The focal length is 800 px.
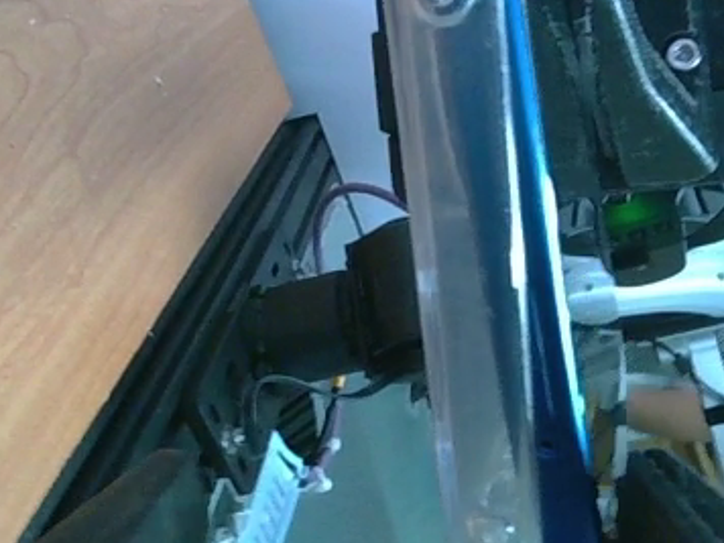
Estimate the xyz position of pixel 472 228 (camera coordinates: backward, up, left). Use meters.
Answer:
(-0.074, 0.004, -0.010)

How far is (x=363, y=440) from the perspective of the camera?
66.4cm

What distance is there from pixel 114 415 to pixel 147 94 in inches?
7.48

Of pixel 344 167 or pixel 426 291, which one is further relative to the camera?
pixel 344 167

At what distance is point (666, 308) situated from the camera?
0.48 meters

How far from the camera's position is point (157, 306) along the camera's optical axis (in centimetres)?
41.5

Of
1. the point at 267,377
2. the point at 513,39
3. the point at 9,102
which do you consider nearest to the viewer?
the point at 513,39

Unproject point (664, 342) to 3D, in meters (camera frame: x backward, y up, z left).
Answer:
(-0.782, -0.070, -0.300)

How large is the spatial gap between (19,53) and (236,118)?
0.23m

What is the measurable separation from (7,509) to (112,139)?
193mm

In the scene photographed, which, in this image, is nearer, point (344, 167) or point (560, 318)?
point (560, 318)

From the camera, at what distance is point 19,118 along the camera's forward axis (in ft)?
1.12

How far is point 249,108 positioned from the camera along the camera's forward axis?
605 millimetres

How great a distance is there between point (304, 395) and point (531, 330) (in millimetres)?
459

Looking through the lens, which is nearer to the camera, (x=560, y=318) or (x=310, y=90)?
(x=560, y=318)

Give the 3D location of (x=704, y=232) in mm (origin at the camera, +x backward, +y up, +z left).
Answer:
(-319, 16, -141)

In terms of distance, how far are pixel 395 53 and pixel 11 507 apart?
0.27 m

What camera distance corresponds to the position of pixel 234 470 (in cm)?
42.8

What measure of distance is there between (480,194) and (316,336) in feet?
1.31

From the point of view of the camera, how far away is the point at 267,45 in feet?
2.34

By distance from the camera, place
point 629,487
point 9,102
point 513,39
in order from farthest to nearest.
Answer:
point 9,102 > point 629,487 > point 513,39

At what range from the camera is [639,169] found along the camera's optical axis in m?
0.16

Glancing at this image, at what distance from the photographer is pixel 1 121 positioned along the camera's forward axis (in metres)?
0.33
